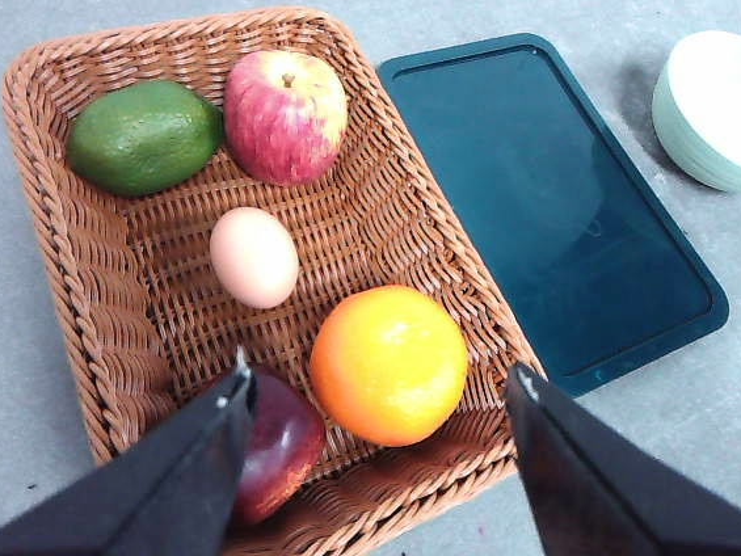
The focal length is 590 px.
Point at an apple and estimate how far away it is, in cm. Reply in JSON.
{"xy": [283, 96], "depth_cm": 31.9}
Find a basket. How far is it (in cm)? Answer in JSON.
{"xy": [152, 327], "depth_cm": 31.6}
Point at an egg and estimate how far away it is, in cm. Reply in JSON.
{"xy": [255, 260], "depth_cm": 30.3}
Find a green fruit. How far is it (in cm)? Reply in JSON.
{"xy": [147, 135], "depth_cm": 31.4}
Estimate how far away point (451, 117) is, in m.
0.443
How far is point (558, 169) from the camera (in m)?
0.441
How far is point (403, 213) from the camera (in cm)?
34.5
